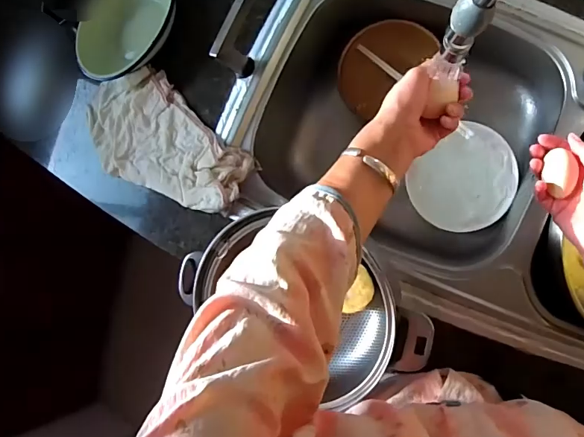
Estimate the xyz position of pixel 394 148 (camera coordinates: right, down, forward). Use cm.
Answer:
(9.7, -6.7, 42.4)

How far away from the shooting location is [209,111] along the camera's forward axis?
676mm

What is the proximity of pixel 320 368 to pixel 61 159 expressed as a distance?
2.387 ft

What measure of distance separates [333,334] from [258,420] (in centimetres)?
11.3

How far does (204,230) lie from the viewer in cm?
69.1

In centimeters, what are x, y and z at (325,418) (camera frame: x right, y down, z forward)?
(1.9, 16.4, 35.1)

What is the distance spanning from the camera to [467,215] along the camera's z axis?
693 millimetres

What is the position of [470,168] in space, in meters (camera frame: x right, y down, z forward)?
(0.283, -0.080, 0.687)

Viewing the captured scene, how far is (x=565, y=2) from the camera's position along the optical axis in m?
0.494

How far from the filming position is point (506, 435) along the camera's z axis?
0.964 feet

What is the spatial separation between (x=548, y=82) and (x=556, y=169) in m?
0.286

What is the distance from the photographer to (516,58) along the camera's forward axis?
0.627 m

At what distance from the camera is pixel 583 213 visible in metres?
0.378

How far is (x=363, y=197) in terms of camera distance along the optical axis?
0.391 metres

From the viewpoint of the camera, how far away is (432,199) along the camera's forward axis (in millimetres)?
703
